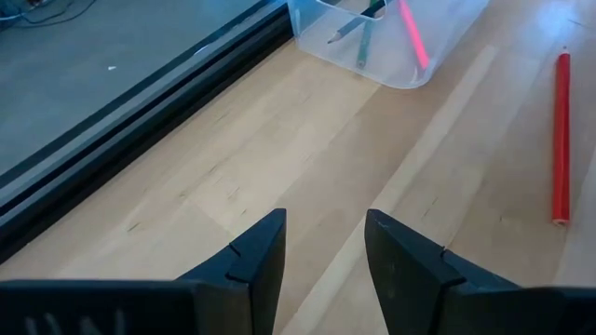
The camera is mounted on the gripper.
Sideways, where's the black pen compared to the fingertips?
right: 2 centimeters
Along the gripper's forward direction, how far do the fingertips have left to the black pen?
15 centimeters
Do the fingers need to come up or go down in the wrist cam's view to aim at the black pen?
up
